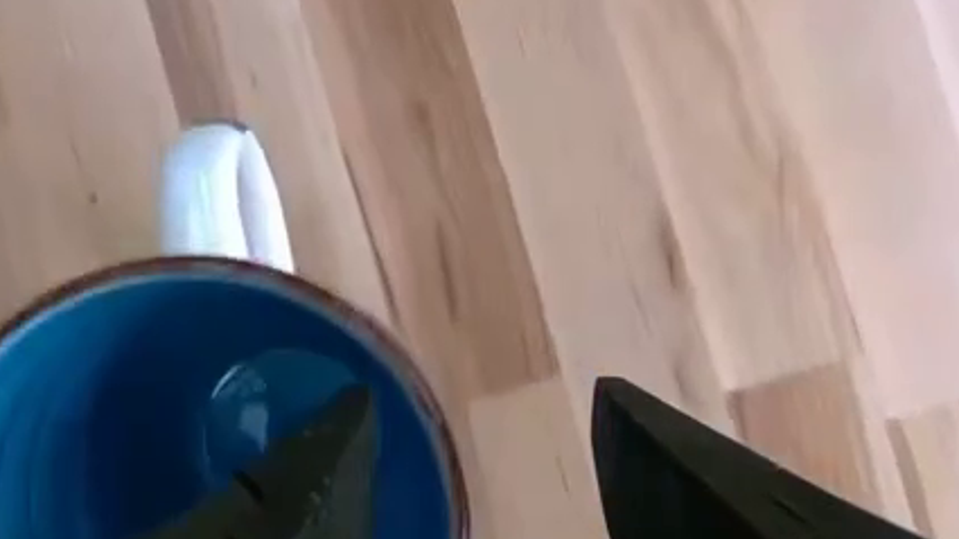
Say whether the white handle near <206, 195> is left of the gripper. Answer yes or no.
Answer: Yes.
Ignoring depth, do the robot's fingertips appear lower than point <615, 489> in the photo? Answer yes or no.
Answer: No.
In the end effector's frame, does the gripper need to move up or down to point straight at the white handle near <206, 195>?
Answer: up
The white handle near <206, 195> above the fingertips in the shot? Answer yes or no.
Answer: Yes.
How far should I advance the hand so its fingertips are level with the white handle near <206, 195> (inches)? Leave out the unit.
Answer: 1.4
